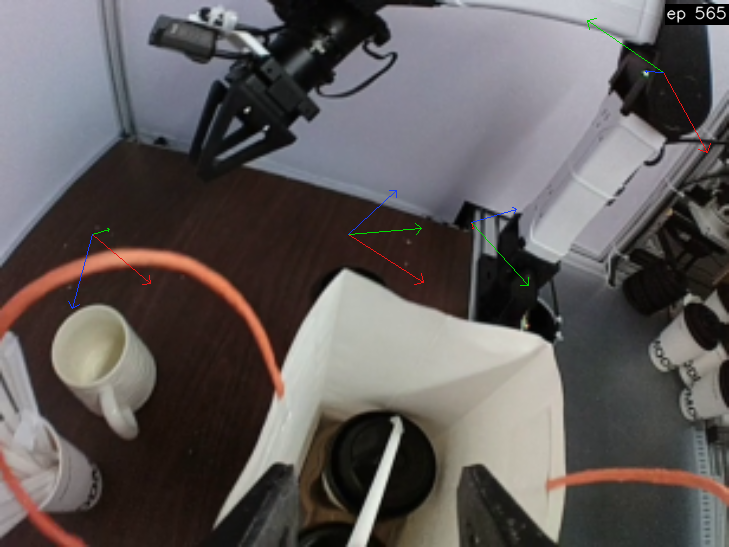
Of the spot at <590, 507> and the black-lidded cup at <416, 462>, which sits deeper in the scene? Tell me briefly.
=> The farther one is the spot at <590, 507>.
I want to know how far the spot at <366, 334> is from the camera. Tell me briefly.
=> I'd say 20.9cm.
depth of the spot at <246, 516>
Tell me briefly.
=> Its depth is about 6.6cm.
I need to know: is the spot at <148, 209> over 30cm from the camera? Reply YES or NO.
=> YES.
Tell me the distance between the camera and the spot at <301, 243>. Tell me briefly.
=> The depth is 54.0cm.
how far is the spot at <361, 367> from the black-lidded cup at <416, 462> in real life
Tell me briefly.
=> Somewhere around 9.8cm.
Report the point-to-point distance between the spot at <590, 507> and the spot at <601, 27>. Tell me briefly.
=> Looks like 51.7cm.
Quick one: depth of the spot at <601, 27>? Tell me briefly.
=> I'd say 21.3cm.
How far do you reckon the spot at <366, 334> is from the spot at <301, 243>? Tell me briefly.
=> Straight line: 35.7cm.
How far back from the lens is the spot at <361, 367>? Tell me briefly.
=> It's 24.2cm away.
